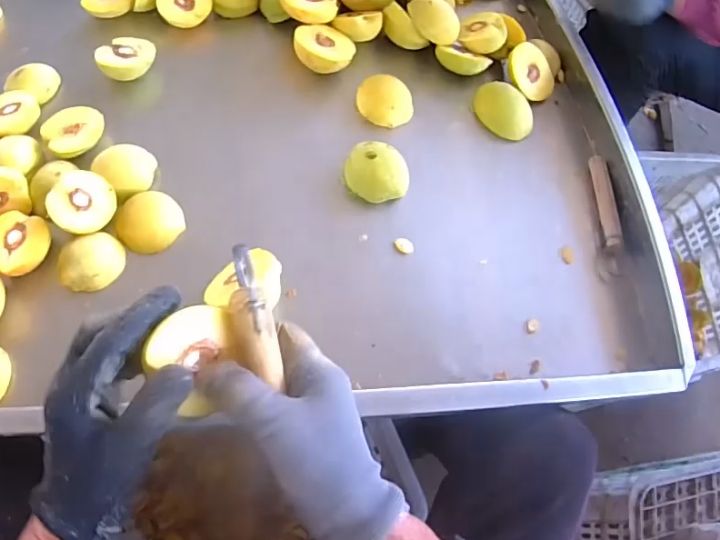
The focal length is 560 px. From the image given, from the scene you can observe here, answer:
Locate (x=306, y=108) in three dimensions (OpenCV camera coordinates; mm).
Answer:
(-51, -178, 600)

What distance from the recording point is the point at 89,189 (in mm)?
475

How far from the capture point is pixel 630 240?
575mm

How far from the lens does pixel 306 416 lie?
0.951 feet

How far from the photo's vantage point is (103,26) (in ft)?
2.06

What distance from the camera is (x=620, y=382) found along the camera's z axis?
0.46 meters

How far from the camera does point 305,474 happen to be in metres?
0.28

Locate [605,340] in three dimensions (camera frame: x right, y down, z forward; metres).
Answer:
(0.258, 0.058, 0.541)

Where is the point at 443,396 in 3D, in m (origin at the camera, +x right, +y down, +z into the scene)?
(0.068, 0.096, 0.431)

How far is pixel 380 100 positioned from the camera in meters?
0.57

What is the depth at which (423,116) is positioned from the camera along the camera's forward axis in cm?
61.0

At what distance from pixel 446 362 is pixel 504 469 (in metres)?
0.11

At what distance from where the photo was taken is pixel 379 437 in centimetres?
57.6

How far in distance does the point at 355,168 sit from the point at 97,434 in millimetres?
359
